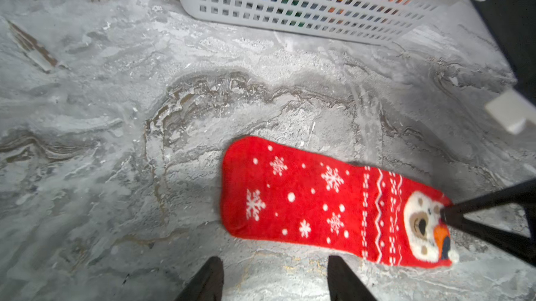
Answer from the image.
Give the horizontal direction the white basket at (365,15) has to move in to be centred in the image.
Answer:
left
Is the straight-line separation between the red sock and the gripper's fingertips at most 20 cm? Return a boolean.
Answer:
true
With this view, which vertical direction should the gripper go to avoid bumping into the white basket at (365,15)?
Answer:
down
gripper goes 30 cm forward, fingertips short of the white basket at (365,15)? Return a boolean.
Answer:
false
